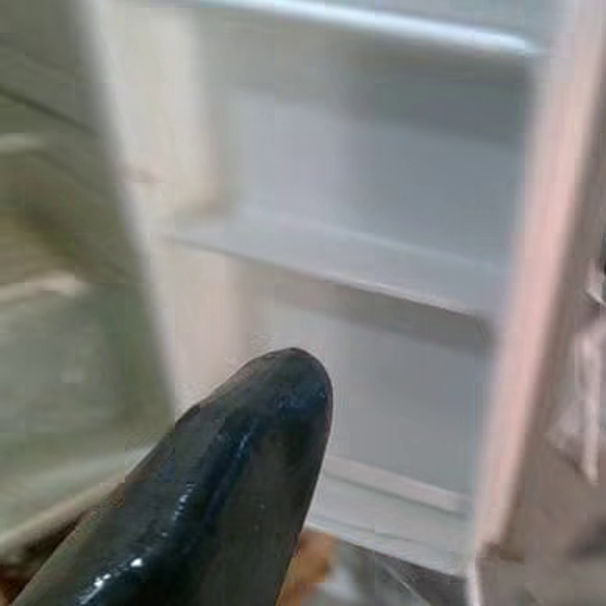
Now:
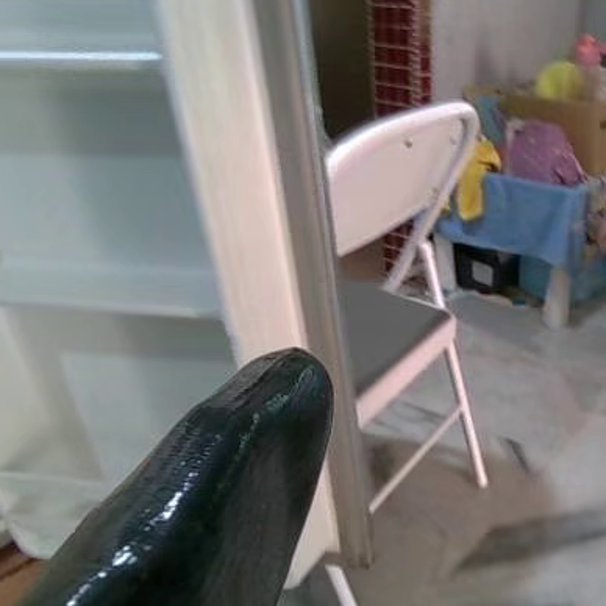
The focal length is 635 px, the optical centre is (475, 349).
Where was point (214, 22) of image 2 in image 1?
[598, 22]
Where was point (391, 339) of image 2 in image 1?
hidden
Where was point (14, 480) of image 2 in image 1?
hidden
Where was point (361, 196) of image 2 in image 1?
hidden
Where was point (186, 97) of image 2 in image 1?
[556, 101]
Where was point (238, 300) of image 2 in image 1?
[521, 306]
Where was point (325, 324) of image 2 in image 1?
[568, 330]
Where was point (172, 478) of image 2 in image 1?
on the gripper
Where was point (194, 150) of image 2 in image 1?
[542, 156]
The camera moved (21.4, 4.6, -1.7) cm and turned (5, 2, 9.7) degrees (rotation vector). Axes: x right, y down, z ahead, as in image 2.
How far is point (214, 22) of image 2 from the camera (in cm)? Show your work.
Same point in image 1: (598, 22)
Lens distortion: small
Without the rotation = (598, 22) rotated by (-5, -2, -9.7) degrees = (521, 77)
Parallax in x = 521 − 214 = 307 px
Pixels from centre = 521 − 475 = 46 px
Depth = (focal length × move right − pixels from centre × move ahead) / parallax = (635 × 21.4 − 46 × (-1.7)) / 307 = (13589 − (-78.2)) / 307 = 13667.2 / 307 = 44.5 cm
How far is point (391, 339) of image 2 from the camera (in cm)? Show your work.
Same point in image 1: hidden, so can't triangulate
Depth ≈ 96.5 cm
